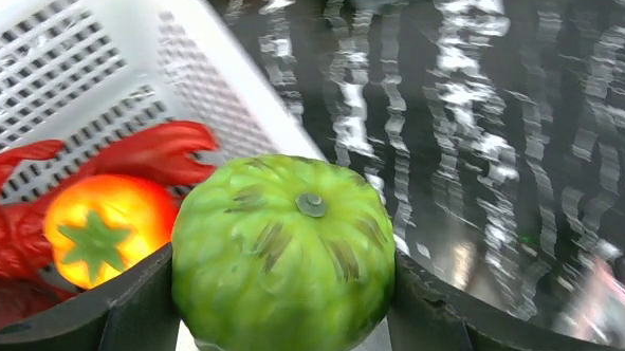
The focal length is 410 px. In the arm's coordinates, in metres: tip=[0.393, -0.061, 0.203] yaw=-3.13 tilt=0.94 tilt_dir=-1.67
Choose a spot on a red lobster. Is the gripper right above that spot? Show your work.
Red lobster: pixel (0, 242)
Where the gripper would land: (287, 257)
Offset right in the picture ≈ -0.169 m
Offset up in the picture ≈ 0.000 m
Picture right, in the arm's axes = (cos(yaw), sin(yaw)) = (cos(-3.13), sin(-3.13)) = (-1.000, -0.012)
Picture up, in the arm's axes = (-sin(yaw), cos(yaw)) = (0.012, -1.000)
Move = offset right × picture right + offset up × picture up = -0.169 × (-1.000, -0.012) + 0.000 × (0.012, -1.000) = (0.169, 0.002) m
Target = tip + move = (0.393, -0.061) + (0.169, 0.002) = (0.562, -0.059) m
Distance to move = √(0.169² + 0.002²) = 0.169 m
Lined up (within 0.02 m)? 0.169 ≥ 0.02, so no
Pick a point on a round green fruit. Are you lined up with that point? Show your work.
Round green fruit: pixel (285, 247)
Where the gripper would land: (287, 257)
Offset right in the picture ≈ -0.006 m
Offset up in the picture ≈ 0.004 m
Picture right, in the arm's axes = (cos(yaw), sin(yaw)) = (cos(-3.13), sin(-3.13)) = (-1.000, -0.012)
Picture up, in the arm's axes = (-sin(yaw), cos(yaw)) = (0.012, -1.000)
Move = offset right × picture right + offset up × picture up = -0.006 × (-1.000, -0.012) + 0.004 × (0.012, -1.000) = (0.006, -0.004) m
Target = tip + move = (0.393, -0.061) + (0.006, -0.004) = (0.399, -0.065) m
Distance to move = √(0.006² + (-0.004)²) = 0.007 m
Lined up (within 0.02 m)? 0.007 < 0.02, so yes
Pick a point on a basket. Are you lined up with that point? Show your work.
Basket: pixel (92, 49)
Where the gripper would land: (287, 257)
Offset right in the picture ≈ -0.115 m
Offset up in the picture ≈ 0.131 m
Picture right, in the arm's axes = (cos(yaw), sin(yaw)) = (cos(-3.13), sin(-3.13)) = (-1.000, -0.012)
Picture up, in the arm's axes = (-sin(yaw), cos(yaw)) = (0.012, -1.000)
Move = offset right × picture right + offset up × picture up = -0.115 × (-1.000, -0.012) + 0.131 × (0.012, -1.000) = (0.117, -0.130) m
Target = tip + move = (0.393, -0.061) + (0.117, -0.130) = (0.510, -0.191) m
Distance to move = √(0.117² + (-0.130)²) = 0.175 m
Lined up (within 0.02 m)? 0.175 ≥ 0.02, so no
